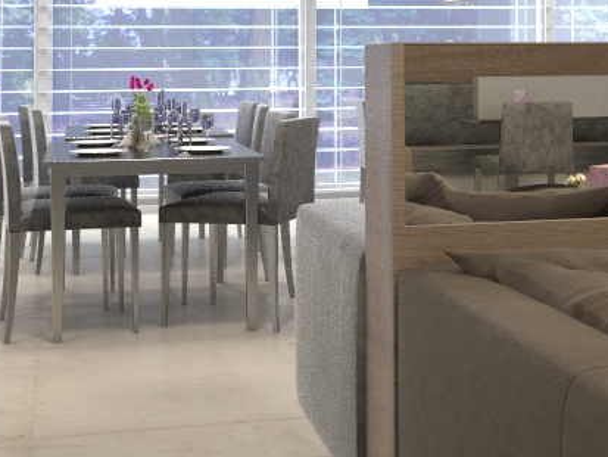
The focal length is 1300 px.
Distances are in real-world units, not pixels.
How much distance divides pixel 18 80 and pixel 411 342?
684 cm

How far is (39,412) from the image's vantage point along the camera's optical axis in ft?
12.7

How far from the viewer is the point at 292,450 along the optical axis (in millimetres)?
3437

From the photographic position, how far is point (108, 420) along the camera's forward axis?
12.4ft

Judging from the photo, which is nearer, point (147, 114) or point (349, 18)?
point (147, 114)

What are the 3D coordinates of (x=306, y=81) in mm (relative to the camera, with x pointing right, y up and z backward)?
(14, 986, -8859)

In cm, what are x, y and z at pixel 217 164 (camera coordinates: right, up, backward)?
(-31, 23, -481)

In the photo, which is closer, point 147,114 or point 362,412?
point 362,412

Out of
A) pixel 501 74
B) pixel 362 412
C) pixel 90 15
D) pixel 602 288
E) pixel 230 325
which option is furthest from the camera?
pixel 90 15

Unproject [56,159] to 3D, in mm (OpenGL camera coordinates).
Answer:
(-874, 248, -4746)

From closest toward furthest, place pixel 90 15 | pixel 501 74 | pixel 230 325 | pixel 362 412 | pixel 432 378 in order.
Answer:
pixel 432 378 → pixel 501 74 → pixel 362 412 → pixel 230 325 → pixel 90 15

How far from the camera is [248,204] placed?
4.83 m

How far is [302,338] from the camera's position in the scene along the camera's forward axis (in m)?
3.17

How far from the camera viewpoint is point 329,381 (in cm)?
284

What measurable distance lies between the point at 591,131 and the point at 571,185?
0.10m

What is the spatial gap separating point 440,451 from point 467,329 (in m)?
0.24

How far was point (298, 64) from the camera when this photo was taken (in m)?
8.91

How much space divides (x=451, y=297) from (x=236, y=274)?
13.8 ft

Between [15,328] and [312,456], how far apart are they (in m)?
2.02

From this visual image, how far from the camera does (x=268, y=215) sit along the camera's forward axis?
486 cm

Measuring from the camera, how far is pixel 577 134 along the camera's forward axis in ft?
7.70

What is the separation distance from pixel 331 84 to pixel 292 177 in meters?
4.09
